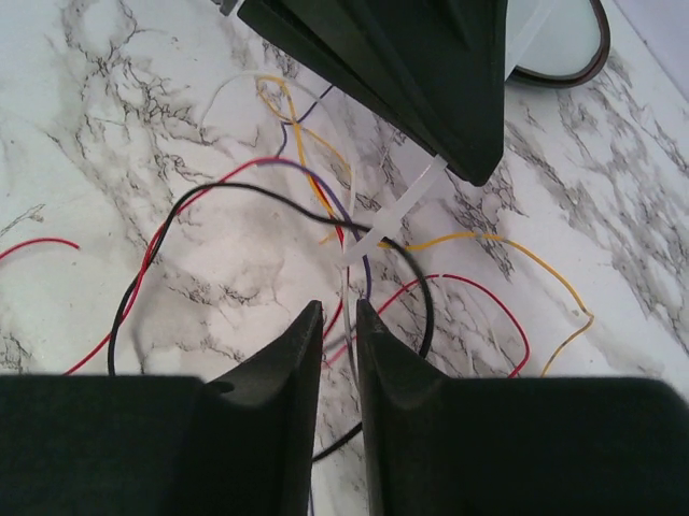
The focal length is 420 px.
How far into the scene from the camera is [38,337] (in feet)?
0.657

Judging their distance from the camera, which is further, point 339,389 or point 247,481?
point 339,389

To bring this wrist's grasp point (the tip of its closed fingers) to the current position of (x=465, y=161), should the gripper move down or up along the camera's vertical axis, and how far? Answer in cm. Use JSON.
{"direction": "up", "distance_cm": 4.5}

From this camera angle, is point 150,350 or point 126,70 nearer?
point 150,350

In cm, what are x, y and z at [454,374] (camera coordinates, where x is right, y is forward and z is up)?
(6.5, 25.5, -6.9)

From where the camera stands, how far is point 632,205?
353 mm

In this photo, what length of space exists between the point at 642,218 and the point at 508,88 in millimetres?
157

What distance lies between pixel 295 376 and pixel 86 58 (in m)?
0.271

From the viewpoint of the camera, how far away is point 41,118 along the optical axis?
23.6cm

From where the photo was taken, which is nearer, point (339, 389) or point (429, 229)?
point (339, 389)

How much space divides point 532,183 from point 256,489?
0.324 m

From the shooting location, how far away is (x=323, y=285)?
0.822 ft

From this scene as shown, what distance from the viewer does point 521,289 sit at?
0.291 meters

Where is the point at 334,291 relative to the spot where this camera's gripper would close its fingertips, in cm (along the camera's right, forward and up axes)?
(-0.2, 10.2, -0.1)

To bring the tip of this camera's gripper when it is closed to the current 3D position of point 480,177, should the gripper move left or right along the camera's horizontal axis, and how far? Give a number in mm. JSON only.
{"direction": "right", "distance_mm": 45}

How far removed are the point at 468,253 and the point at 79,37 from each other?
11.22 inches

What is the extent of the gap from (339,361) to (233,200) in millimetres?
114

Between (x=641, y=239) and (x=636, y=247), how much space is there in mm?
11

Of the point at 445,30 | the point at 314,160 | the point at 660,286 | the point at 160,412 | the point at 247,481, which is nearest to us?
the point at 160,412

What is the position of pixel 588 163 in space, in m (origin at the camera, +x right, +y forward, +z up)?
(0.204, 0.354, 0.082)

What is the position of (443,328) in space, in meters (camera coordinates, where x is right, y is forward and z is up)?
(0.060, 0.263, -0.043)

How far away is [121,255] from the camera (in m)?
0.224

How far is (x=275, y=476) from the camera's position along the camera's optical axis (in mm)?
63

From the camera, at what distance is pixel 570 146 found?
0.355 meters

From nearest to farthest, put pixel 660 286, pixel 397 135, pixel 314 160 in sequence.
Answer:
pixel 314 160
pixel 397 135
pixel 660 286

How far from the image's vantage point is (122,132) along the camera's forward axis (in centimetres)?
24.7

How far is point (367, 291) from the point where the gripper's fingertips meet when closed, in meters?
0.110
